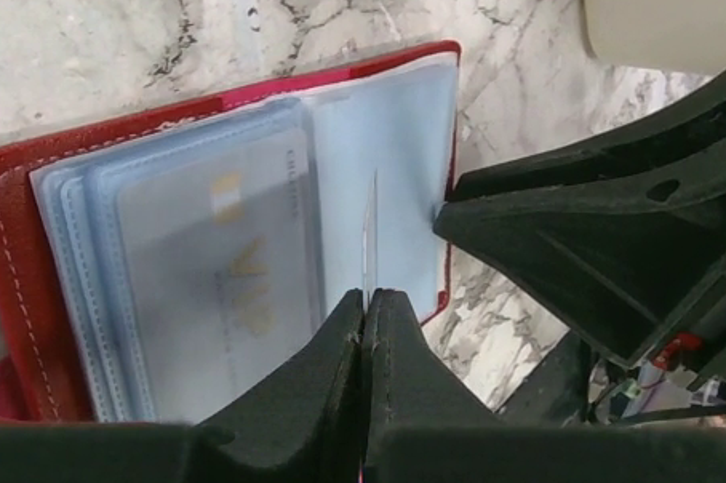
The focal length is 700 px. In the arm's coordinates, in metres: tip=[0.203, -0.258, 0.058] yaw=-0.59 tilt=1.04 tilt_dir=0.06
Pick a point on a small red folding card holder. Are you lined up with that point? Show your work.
Small red folding card holder: at (27, 389)
Spot straight below the gripper: (254, 266)
Gap right in the picture ≈ -0.054 m
Gap up in the picture ≈ -0.010 m
Picture right, in the arm's axes = (cos(yaw), sin(yaw)) = (cos(-0.59), sin(-0.59)) = (0.831, -0.556)
Picture up, in the arm's axes = (-sin(yaw), cos(yaw)) = (0.556, 0.831)
Move = gap right · picture right + gap up · picture up = -0.054 · (0.831, -0.556) + (-0.010) · (0.556, 0.831) = (-0.050, 0.022) m
New position = tip + move = (0.203, -0.258) + (-0.050, 0.022) = (0.153, -0.236) m
Distance to move = √((-0.050)² + 0.022²) = 0.055 m
Lined up (within 0.02 m)? 0.055 ≥ 0.02, so no
